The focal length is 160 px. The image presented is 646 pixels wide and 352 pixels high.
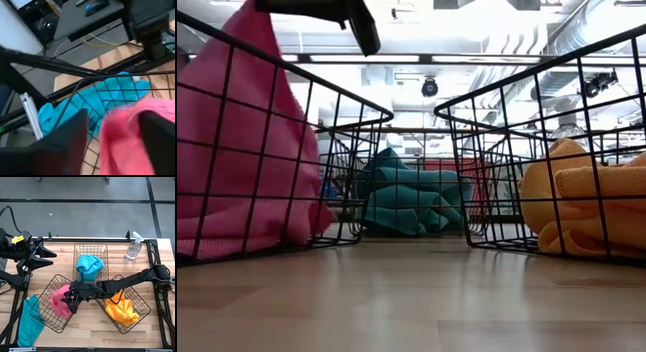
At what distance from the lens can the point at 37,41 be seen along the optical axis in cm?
346.1

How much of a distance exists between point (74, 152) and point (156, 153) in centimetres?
4.2

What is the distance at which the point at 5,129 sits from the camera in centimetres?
58.3

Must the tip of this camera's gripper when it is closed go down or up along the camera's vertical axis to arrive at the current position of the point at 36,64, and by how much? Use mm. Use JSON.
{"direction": "up", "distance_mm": 81}

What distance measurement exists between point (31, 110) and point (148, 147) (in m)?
0.406

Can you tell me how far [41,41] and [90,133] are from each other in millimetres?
3491

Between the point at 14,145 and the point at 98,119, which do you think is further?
the point at 14,145

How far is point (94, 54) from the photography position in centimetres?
226.8

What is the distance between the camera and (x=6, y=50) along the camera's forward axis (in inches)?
15.56

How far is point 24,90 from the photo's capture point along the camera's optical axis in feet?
1.481

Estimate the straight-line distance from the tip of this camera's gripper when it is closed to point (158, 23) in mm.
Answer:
298

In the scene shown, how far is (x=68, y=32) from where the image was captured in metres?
0.816

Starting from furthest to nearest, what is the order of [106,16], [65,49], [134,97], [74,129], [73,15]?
[65,49]
[73,15]
[106,16]
[134,97]
[74,129]

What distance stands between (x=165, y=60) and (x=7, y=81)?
42.0 centimetres

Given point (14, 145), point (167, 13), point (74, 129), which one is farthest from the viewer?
point (14, 145)

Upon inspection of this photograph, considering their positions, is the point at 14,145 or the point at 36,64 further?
the point at 14,145

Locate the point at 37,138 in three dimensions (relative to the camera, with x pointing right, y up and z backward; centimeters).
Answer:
(-13.0, -13.4, -42.4)

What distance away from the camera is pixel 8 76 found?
1.364ft

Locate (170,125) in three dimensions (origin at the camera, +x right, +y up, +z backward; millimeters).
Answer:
(41, -19, -74)

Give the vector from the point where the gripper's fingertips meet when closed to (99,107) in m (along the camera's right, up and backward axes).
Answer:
(0.013, -0.032, -0.290)

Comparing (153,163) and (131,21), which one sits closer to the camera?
(153,163)

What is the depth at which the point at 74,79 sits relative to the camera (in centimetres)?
57.8

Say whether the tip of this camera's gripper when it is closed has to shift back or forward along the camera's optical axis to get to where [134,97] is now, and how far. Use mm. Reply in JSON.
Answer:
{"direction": "forward", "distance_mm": 276}

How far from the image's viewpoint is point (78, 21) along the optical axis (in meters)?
0.837

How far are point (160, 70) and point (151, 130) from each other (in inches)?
14.51

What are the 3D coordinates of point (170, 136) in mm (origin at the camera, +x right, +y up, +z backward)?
(35, -21, -64)

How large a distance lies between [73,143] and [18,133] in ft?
6.944
